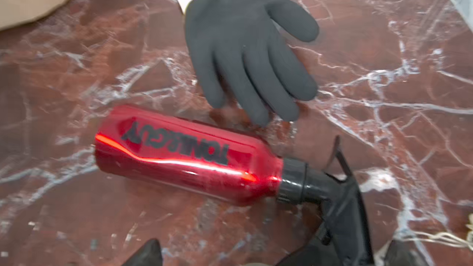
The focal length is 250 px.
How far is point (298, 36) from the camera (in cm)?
26.3
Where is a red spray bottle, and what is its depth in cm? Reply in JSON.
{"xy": [189, 157], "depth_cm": 15.8}
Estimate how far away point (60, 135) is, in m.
0.205
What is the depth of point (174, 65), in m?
0.255
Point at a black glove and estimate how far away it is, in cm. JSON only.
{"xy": [243, 50], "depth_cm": 23.4}
